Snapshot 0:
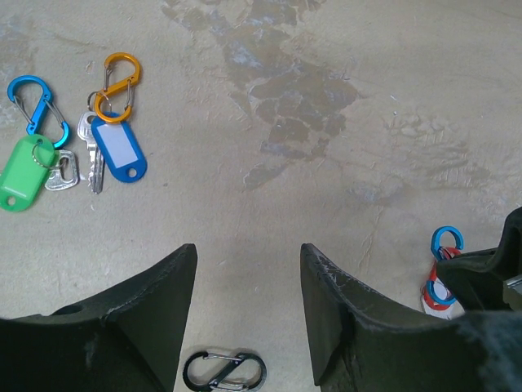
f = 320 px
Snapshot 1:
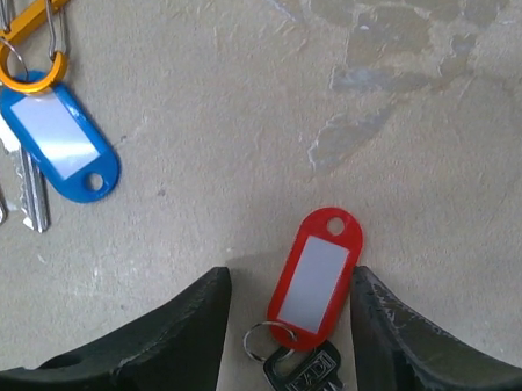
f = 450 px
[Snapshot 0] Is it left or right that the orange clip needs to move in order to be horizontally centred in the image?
Right.
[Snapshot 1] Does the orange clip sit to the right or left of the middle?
Left.
